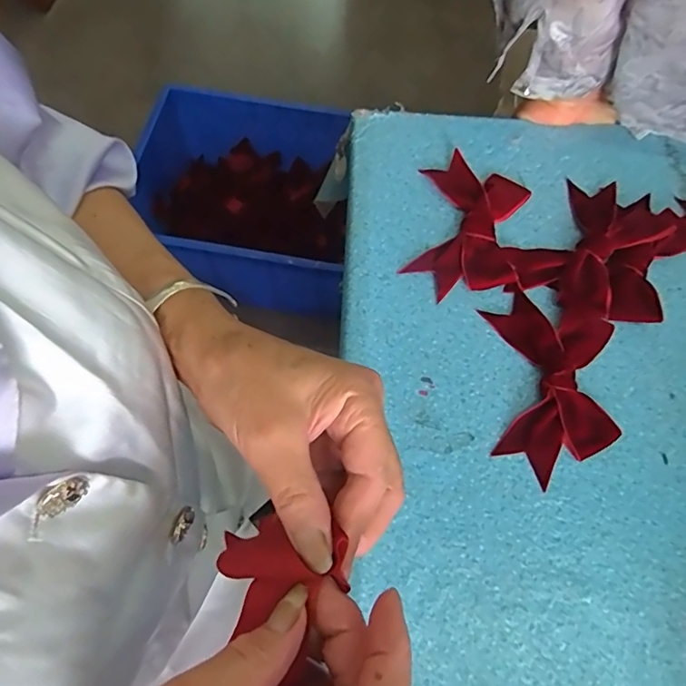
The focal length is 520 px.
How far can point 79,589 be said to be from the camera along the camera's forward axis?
7.97 inches

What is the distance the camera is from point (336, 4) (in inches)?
72.99

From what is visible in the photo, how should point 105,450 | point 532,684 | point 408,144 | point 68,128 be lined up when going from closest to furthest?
point 105,450
point 532,684
point 68,128
point 408,144

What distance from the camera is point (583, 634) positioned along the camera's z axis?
0.324 m

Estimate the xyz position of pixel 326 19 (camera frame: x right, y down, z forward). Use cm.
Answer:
(-6.0, -116.5, 186.0)

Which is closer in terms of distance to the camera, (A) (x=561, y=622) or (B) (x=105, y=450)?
(B) (x=105, y=450)

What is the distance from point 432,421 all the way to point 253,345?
18.1cm

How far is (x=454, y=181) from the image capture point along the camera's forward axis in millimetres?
464

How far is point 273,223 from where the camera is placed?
127.0 centimetres

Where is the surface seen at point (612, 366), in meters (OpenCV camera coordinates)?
(0.208, 0.018, 0.399)

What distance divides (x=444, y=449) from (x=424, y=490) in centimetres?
3.3

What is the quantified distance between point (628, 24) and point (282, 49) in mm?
1736

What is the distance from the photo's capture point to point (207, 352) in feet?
0.804

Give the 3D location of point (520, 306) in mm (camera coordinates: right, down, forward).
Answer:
(143, -30, 415)

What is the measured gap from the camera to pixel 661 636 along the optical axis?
324 millimetres

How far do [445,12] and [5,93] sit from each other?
187.5 centimetres

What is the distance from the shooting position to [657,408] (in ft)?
1.268

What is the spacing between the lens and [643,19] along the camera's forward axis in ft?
1.270

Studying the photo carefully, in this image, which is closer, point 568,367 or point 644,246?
point 568,367

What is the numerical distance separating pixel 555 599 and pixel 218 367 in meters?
0.265

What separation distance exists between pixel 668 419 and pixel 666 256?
143mm

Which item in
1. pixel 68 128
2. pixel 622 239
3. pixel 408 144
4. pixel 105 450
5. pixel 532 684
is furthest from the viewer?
pixel 408 144

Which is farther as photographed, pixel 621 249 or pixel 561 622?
pixel 621 249
